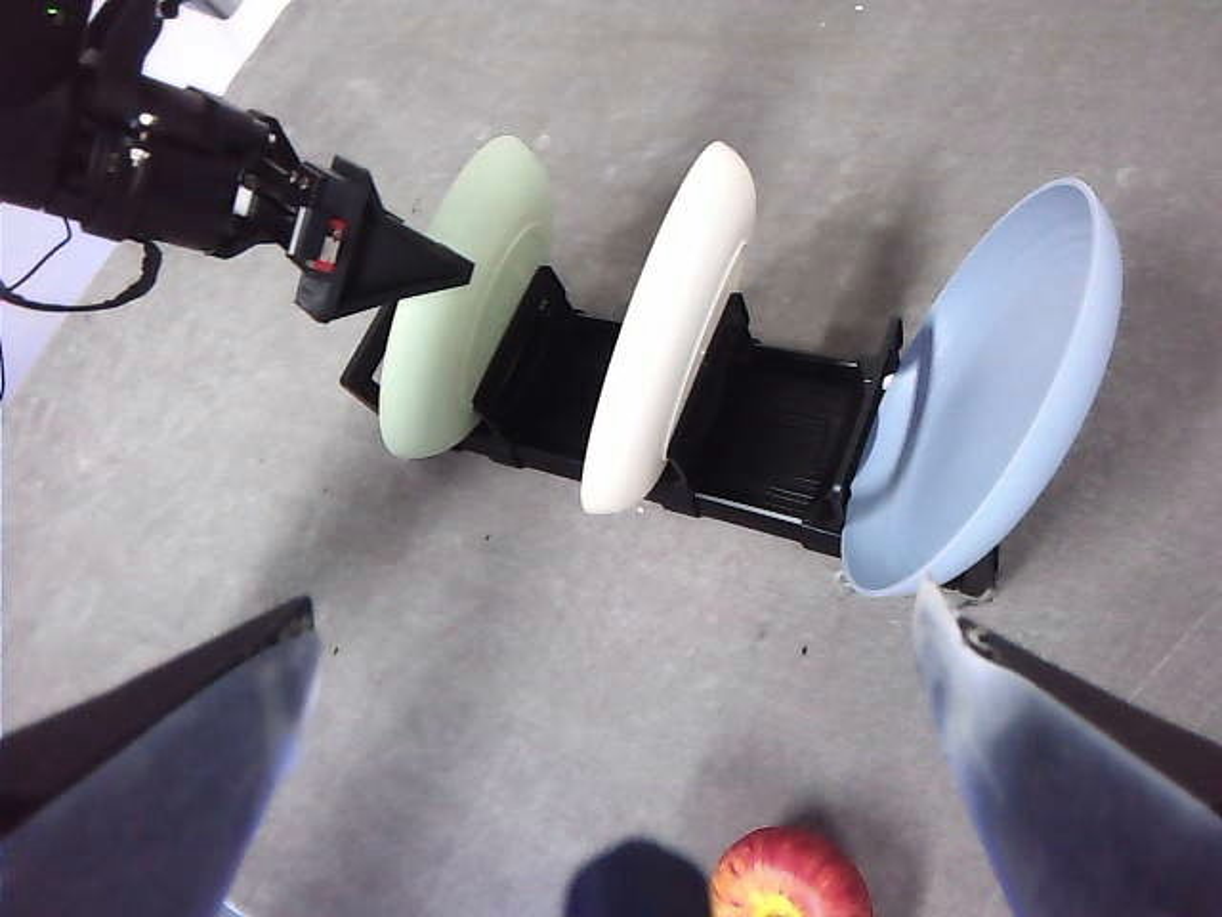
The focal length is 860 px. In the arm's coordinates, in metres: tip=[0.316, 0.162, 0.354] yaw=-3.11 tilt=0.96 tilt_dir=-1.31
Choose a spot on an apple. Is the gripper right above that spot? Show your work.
Apple: pixel (793, 874)
Where the gripper would land: (826, 853)
Gap right in the image ≈ -0.013 m
Gap up in the image ≈ -0.008 m
Image right, in the arm's axes = (cos(yaw), sin(yaw)) = (cos(-3.11), sin(-3.11)) = (-1.000, -0.032)
Image up, in the arm's axes = (-sin(yaw), cos(yaw)) = (0.032, -1.000)
Move = gap right × image right + gap up × image up = -0.013 × (-1.000, -0.032) + (-0.008) × (0.032, -1.000) = (0.013, 0.008) m
New position = tip + move = (0.316, 0.162) + (0.013, 0.008) = (0.329, 0.170) m
Length of the move = √(0.013² + 0.008²) = 0.015 m
Lined up (within 0.02 m)? 0.015 < 0.02, so yes
